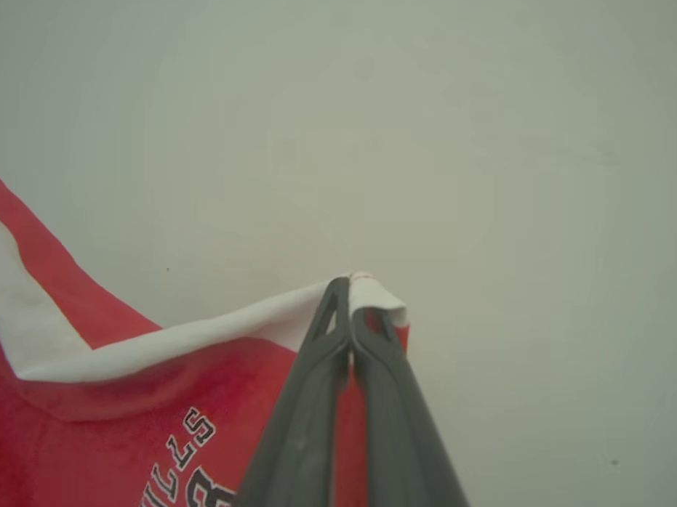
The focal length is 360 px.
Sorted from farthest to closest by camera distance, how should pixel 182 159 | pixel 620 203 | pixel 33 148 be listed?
pixel 33 148, pixel 182 159, pixel 620 203

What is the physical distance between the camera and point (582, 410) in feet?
1.146

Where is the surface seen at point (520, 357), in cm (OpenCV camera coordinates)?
(20.1, 11.4, 37.0)

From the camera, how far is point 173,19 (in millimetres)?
505

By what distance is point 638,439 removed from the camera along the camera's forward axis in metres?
0.332

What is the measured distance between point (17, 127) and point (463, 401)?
76.2 centimetres

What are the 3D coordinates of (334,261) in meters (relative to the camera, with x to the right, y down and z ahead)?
(-0.004, 0.010, 0.427)

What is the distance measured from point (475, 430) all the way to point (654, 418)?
184 mm

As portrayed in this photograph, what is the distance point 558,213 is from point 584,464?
0.279 metres

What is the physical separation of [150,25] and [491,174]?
49.6cm

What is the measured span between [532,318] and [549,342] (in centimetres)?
3.1

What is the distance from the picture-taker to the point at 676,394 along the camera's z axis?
0.319 meters

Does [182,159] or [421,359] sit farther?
[182,159]

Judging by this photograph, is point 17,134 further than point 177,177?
Yes

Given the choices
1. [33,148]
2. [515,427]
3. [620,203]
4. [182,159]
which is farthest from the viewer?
[33,148]

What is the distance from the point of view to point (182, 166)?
0.499m

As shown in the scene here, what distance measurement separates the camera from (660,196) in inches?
12.78

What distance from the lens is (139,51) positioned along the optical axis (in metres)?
0.517

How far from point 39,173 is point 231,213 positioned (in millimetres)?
337

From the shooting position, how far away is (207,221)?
491 millimetres

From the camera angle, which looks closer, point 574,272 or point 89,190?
point 574,272

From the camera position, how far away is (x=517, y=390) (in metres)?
0.371

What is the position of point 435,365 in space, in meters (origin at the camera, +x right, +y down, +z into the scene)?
(0.114, 0.131, 0.400)
